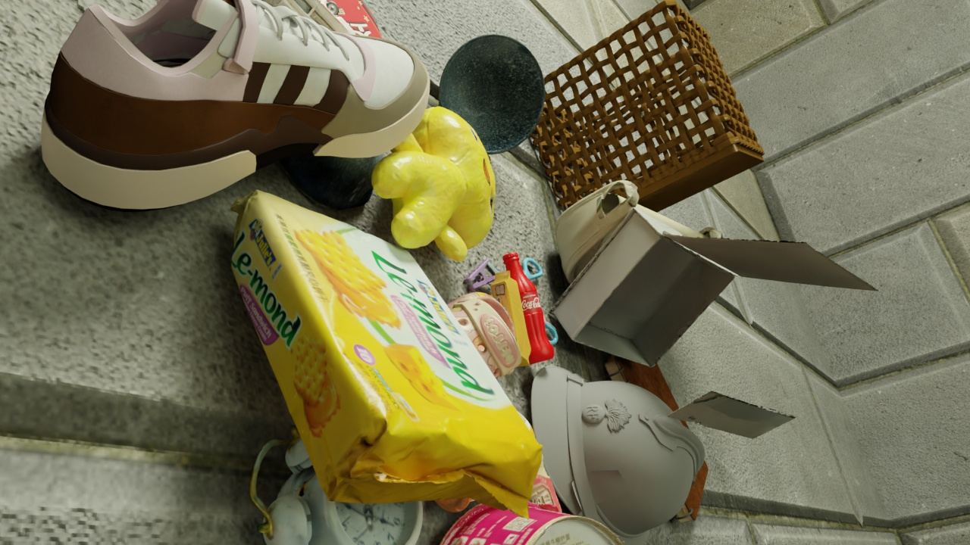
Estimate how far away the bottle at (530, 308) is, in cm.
73.4
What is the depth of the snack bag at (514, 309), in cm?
71.0
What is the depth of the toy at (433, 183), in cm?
62.4
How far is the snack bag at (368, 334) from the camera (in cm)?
45.4
